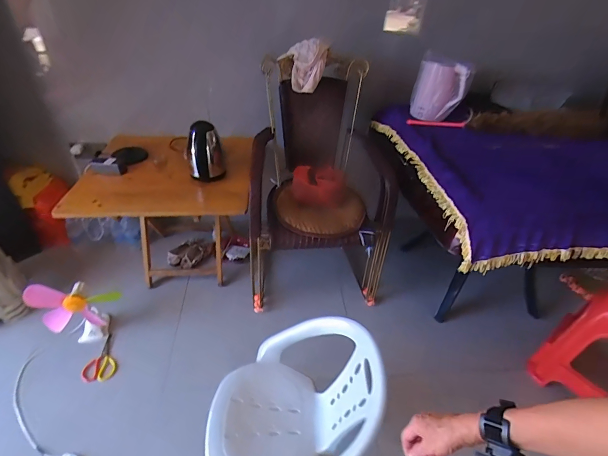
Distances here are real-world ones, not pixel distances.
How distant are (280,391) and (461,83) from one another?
1.274 metres

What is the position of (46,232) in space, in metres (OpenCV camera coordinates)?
(-1.289, 0.023, 1.746)

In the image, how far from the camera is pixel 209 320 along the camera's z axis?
161.8 centimetres

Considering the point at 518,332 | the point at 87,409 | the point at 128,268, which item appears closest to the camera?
the point at 87,409

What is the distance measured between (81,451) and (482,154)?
5.541 ft

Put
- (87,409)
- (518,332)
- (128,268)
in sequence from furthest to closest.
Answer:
1. (128,268)
2. (518,332)
3. (87,409)

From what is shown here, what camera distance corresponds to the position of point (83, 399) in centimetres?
122.3

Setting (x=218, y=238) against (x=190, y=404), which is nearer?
(x=190, y=404)

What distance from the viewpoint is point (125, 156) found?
1524 millimetres

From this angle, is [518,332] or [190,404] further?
[518,332]

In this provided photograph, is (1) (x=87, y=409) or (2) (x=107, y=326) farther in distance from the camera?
(2) (x=107, y=326)

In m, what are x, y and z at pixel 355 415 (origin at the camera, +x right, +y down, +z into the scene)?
(0.123, 0.446, 0.833)

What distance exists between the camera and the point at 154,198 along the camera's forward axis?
133.1 cm

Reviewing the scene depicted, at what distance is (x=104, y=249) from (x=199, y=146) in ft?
3.053

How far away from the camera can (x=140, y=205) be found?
4.323 ft

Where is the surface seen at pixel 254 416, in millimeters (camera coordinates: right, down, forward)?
(-138, 526, 973)

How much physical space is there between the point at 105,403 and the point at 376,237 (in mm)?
1167

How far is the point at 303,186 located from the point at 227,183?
1.099ft

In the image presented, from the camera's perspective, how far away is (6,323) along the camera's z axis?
1.458 metres

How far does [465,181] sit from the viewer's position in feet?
3.871

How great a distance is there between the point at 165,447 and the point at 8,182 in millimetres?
1377

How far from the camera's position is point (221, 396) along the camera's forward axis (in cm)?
99.1

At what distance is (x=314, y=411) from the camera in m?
0.995
